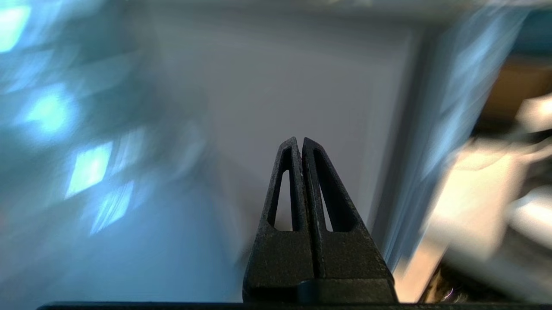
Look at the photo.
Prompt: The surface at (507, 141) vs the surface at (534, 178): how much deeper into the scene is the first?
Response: 8 cm

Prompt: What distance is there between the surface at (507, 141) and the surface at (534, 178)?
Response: 10 cm

